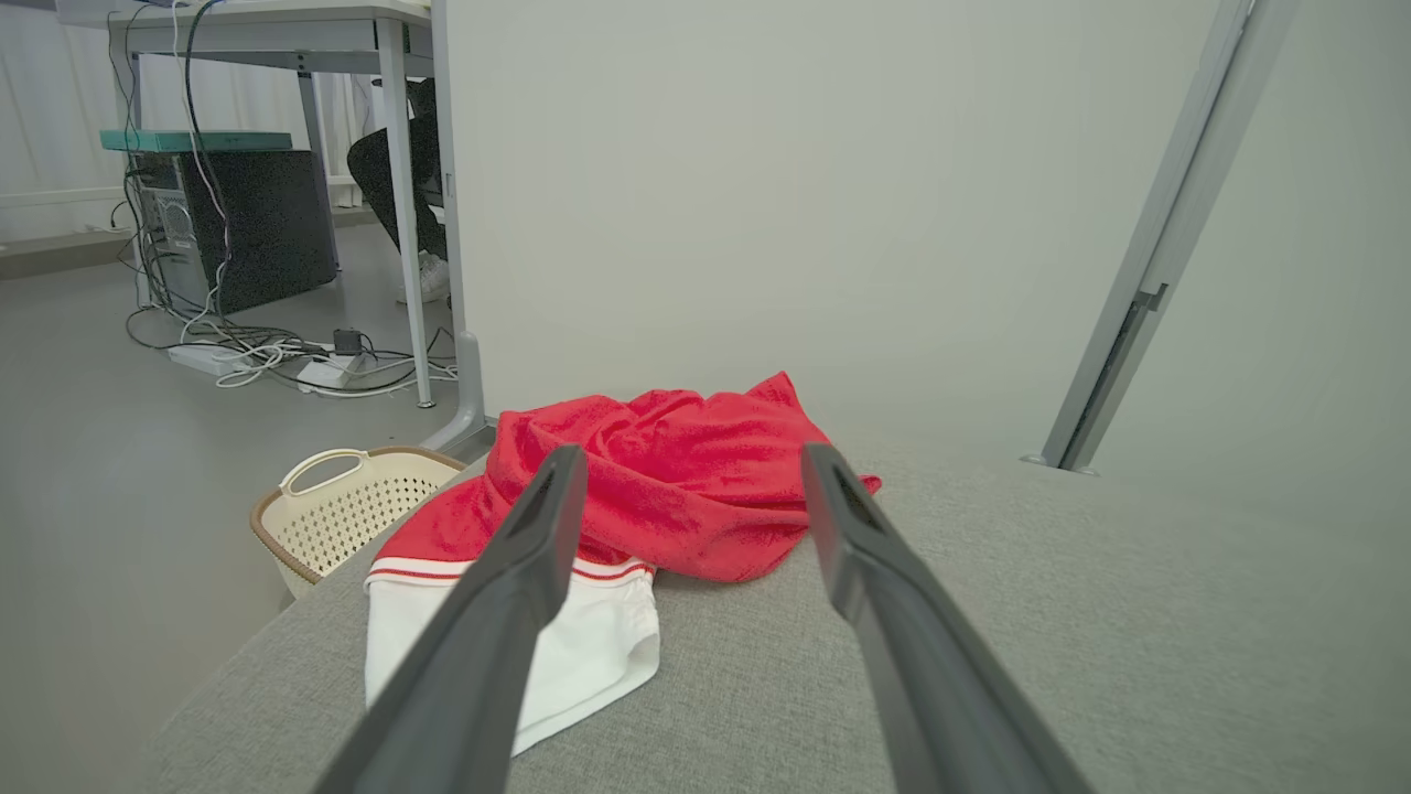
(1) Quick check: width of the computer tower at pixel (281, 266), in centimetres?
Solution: 48.5 centimetres
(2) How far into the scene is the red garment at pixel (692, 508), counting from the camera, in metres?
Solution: 0.271 metres
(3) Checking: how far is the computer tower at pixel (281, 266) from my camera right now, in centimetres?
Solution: 170.3 centimetres
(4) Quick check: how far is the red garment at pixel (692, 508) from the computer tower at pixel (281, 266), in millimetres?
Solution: 2042 millimetres
